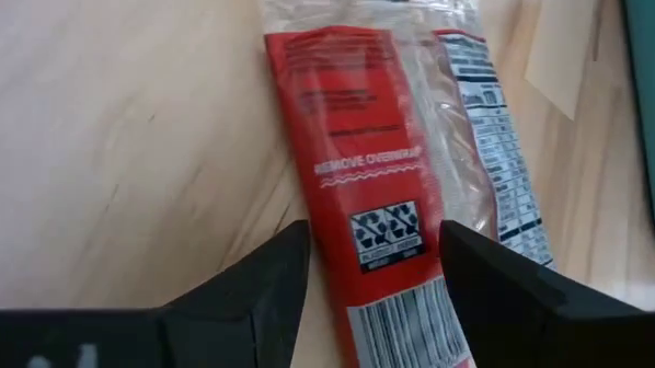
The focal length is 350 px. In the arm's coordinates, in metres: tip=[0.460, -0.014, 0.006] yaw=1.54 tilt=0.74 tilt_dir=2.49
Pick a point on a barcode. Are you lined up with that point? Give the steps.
Barcode: at (406, 329)
Going straight down, the gripper lands at: (379, 233)
Gap right in the image ≈ 0.007 m
Gap up in the image ≈ -0.028 m
Image right, in the arm's axes = (cos(yaw), sin(yaw)) = (cos(1.54), sin(1.54)) = (0.031, 1.000)
Image up, in the arm's axes = (-sin(yaw), cos(yaw)) = (-1.000, 0.031)
Move = gap right * image right + gap up * image up = 0.007 * (0.031, 1.000) + (-0.028) * (-1.000, 0.031) = (0.028, 0.006) m
Target = tip + move = (0.460, -0.014) + (0.028, 0.006) = (0.488, -0.008) m
Length of the move = sqrt(0.028^2 + 0.006^2) = 0.029 m
Lined up (within 0.02 m)? 0.029 >= 0.02, so no
